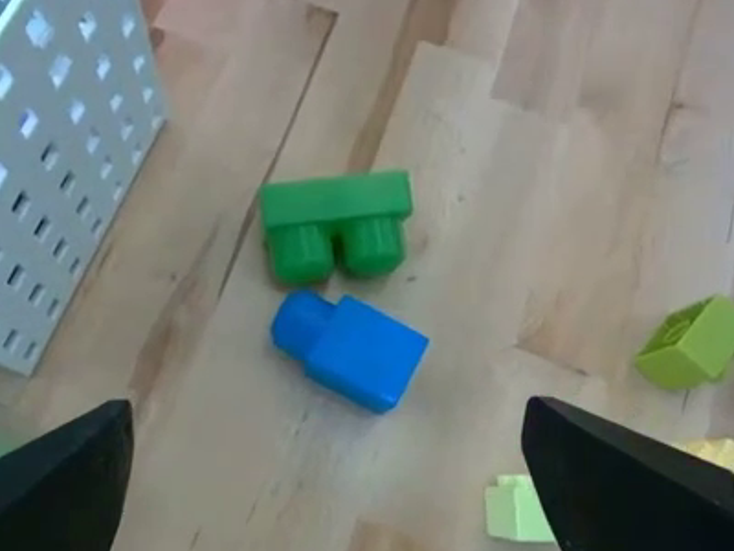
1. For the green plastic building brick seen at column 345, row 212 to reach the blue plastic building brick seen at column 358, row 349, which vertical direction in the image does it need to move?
down
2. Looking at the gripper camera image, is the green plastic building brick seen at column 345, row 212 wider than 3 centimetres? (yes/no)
Yes
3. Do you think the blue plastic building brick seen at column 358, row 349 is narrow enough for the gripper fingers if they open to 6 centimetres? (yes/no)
Yes
